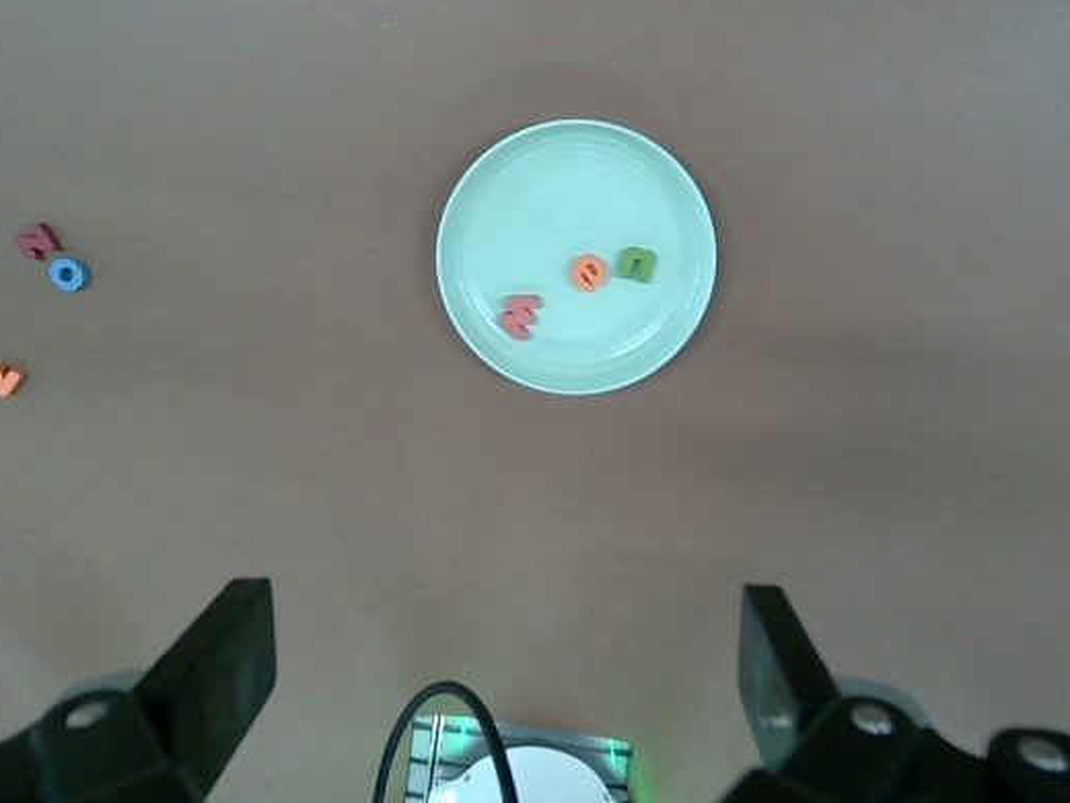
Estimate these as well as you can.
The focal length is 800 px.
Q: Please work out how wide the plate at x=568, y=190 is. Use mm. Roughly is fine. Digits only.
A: 198
